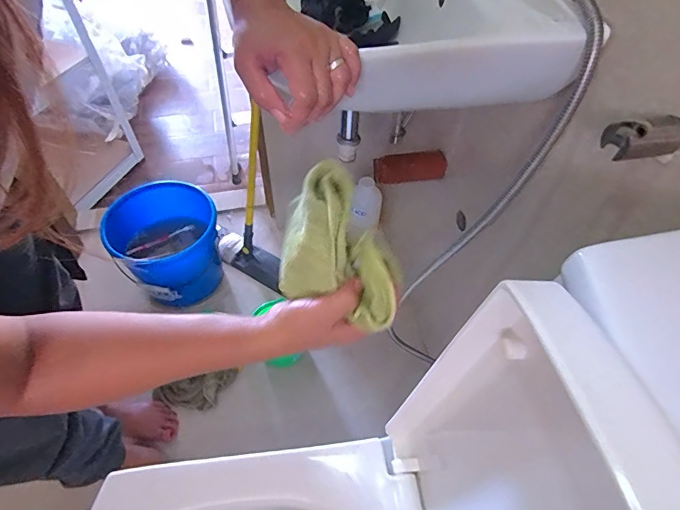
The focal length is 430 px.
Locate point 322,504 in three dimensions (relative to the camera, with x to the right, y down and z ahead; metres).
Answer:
(-0.022, 0.319, 0.551)

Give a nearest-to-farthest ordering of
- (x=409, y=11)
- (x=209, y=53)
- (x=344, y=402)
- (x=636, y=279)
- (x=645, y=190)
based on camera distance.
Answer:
(x=636, y=279) → (x=645, y=190) → (x=409, y=11) → (x=344, y=402) → (x=209, y=53)

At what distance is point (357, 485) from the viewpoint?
55.6 cm

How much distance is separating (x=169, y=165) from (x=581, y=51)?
1470 millimetres

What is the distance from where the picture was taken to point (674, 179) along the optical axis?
382 mm

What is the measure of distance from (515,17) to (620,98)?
12.9 cm

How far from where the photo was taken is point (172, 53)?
7.496ft

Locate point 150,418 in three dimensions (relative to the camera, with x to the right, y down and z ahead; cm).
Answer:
(-42.1, 36.3, 95.8)

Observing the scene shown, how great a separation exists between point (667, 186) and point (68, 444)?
0.77m

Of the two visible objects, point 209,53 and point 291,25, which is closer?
point 291,25

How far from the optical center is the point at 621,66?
0.41 meters

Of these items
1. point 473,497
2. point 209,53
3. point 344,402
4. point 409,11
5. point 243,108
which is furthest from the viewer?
point 209,53

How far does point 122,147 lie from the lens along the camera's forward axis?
1.60 metres

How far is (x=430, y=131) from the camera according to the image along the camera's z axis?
0.82m

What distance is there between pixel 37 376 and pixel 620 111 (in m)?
0.56

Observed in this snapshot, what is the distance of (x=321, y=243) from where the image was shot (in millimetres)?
362

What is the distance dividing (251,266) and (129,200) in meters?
0.36

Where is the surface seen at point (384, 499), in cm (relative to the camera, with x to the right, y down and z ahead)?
(5.5, 30.8, 54.3)

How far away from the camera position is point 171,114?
1.73m

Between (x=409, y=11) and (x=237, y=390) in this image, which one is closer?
(x=409, y=11)

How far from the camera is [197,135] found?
66.77 inches

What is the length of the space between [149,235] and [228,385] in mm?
445
